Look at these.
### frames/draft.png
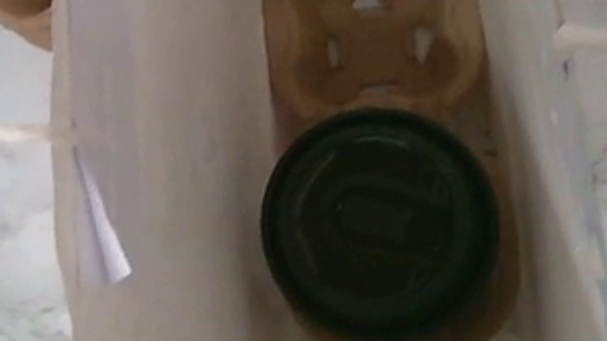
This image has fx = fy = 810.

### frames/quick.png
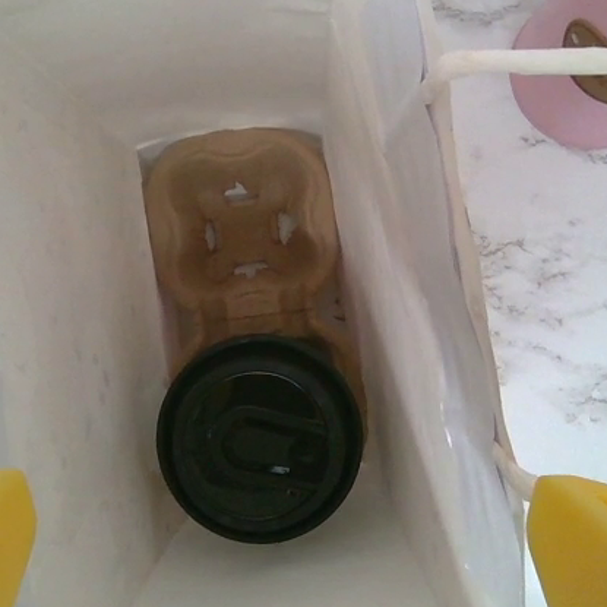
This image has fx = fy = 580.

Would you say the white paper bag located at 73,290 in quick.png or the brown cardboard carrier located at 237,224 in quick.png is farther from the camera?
the brown cardboard carrier
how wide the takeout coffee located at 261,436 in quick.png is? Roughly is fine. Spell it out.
nine centimetres
